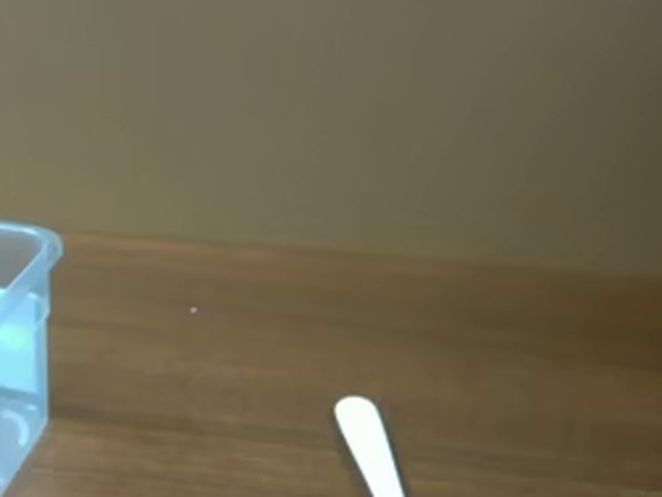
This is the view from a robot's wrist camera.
1. Could you tell me how far apart the surface at (334, 216) and the surface at (361, 161) really are? [centimeters] Roughly is fine. Leave out the unit.
5
2. Please give distance of the surface at (271, 440) from the surface at (489, 351). [centimeters] Roughly is fine. Leave out the unit.
17
3. Which one is closer to the lens, the surface at (200, 224) or the surface at (489, 351), in this image?
surface at (489, 351)
4. Give me the range from the camera to the surface at (221, 90). [centimeters] Roughly is fine. Leave out the unit.
58
